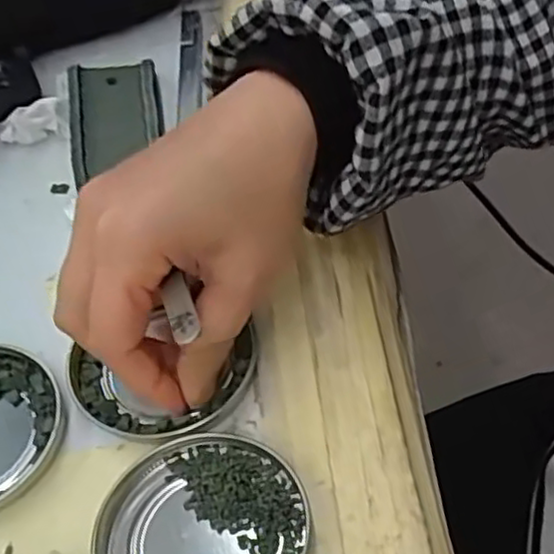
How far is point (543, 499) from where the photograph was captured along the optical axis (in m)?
0.385

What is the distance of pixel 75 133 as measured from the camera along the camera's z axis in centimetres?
37.7

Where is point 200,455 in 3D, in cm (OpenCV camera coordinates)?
(-3.0, 7.4, 27.8)

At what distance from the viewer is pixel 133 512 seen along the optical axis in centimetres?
26.6

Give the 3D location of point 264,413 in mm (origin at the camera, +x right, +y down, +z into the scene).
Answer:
(-4, 59, 287)

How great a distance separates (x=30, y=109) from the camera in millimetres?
407

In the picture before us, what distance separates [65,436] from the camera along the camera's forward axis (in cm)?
29.2

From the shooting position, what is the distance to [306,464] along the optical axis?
0.883 feet

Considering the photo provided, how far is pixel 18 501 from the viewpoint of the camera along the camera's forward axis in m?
0.278

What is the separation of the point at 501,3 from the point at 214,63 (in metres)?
0.131

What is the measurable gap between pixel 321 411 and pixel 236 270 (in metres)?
0.068

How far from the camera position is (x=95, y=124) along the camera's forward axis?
38.8 centimetres

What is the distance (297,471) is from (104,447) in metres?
0.082

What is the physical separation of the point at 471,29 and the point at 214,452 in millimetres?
207

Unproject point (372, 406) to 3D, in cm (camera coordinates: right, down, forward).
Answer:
(4.1, 5.5, 28.0)

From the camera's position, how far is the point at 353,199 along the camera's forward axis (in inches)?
11.26

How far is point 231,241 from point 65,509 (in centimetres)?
12.6
